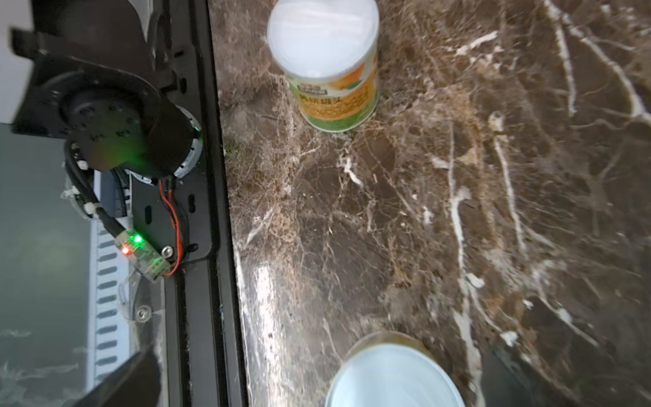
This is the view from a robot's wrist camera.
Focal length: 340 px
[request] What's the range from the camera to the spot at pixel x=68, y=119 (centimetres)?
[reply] 18.9
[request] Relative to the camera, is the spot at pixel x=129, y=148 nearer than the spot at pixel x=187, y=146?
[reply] yes
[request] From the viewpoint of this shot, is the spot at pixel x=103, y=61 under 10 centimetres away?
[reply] no
